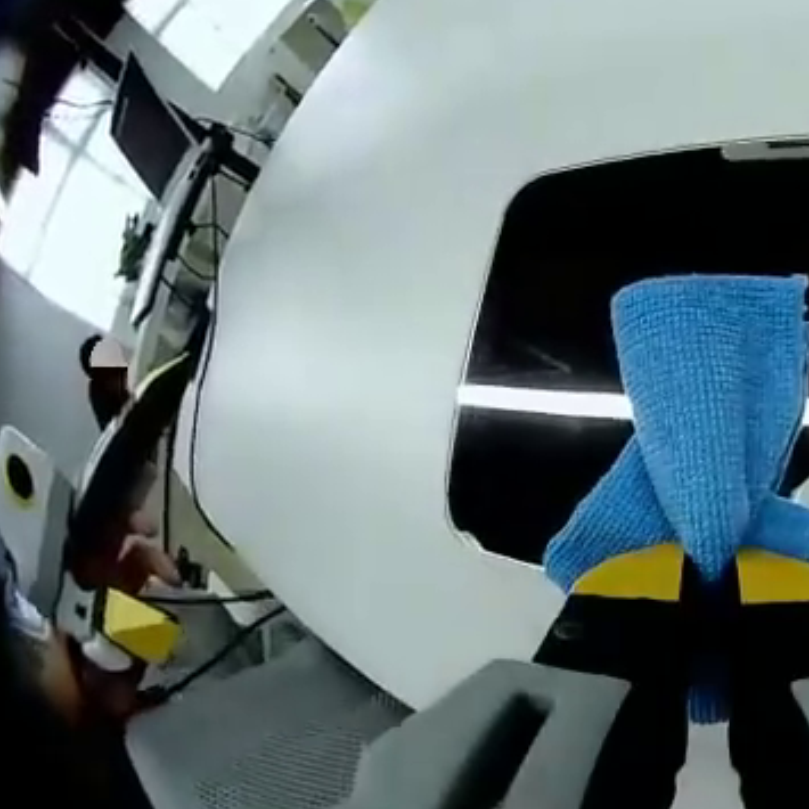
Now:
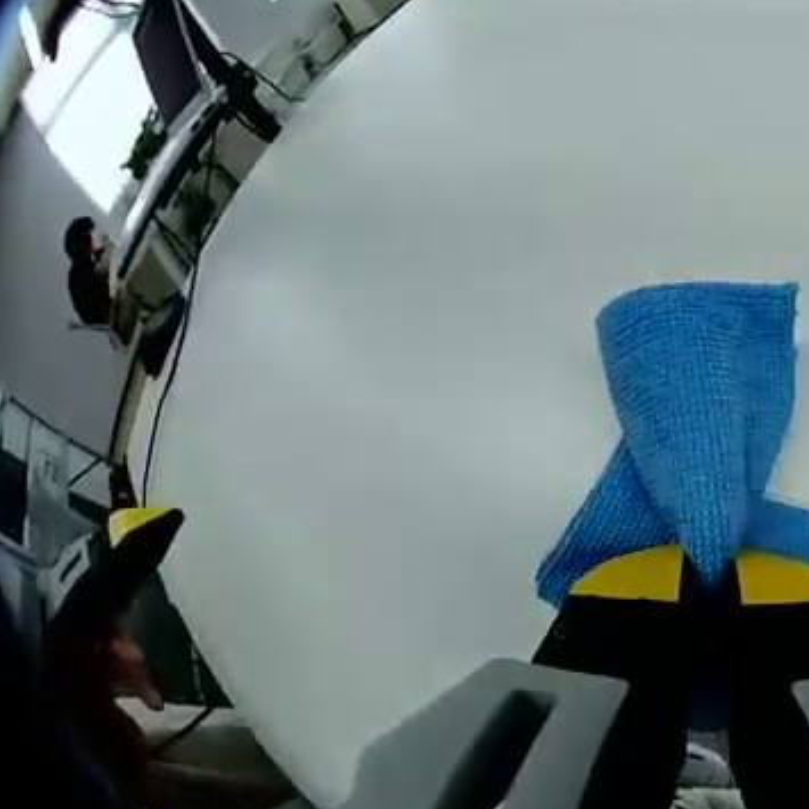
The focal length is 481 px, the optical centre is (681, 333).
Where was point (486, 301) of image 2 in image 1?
[432, 154]
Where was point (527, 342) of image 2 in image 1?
[457, 160]
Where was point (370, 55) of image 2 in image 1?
[327, 80]
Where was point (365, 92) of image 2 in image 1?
[330, 99]
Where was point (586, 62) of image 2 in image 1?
[485, 14]
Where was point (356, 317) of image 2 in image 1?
[349, 210]
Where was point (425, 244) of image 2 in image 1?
[390, 149]
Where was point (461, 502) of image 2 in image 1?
[419, 262]
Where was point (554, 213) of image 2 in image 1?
[470, 94]
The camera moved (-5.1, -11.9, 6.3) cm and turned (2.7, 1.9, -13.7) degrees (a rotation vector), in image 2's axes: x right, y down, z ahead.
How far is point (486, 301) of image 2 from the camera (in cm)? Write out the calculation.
Same point in image 1: (432, 154)
Lens distortion: too large to triangulate
Depth ≈ 19.0 cm
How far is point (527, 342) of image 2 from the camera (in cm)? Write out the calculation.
Same point in image 1: (457, 160)
Lens distortion: too large to triangulate
Depth ≈ 17.7 cm
